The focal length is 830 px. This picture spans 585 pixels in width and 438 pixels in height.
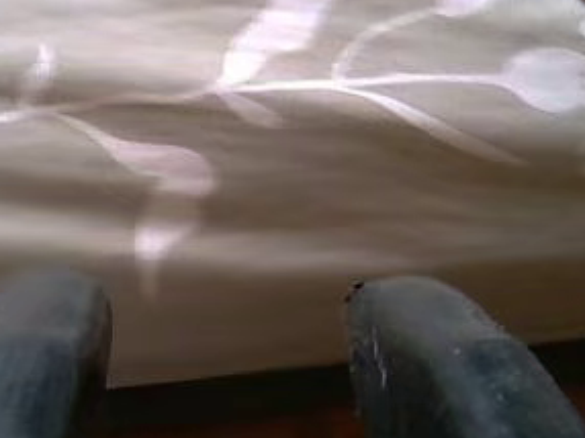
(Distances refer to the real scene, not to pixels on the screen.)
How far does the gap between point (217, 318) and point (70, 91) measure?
0.101m

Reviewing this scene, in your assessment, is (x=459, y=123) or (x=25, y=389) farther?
(x=459, y=123)

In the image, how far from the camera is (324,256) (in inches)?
12.02

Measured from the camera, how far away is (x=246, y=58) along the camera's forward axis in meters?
0.284

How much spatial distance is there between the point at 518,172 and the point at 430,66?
50 millimetres

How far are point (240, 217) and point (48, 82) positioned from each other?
81 millimetres

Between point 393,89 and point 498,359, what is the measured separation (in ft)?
0.733

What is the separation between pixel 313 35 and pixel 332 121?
1.19 inches

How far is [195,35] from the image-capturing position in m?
0.283

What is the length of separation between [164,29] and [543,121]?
13.6cm

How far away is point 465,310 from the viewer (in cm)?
8.6

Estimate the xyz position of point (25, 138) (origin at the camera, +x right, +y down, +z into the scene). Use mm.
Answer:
(-91, -28, 272)

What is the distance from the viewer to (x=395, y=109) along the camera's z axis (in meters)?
0.291

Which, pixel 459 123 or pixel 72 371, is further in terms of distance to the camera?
pixel 459 123

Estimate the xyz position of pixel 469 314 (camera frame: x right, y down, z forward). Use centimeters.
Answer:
(1.7, 1.0, 8.5)

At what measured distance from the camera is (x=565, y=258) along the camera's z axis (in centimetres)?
32.7

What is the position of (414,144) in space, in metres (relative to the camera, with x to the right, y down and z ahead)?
(0.041, -0.026, 0.294)

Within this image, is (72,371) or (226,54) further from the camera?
(226,54)

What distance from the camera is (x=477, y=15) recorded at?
29.7 centimetres

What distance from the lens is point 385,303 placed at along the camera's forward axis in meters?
0.092

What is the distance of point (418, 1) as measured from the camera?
29.5cm
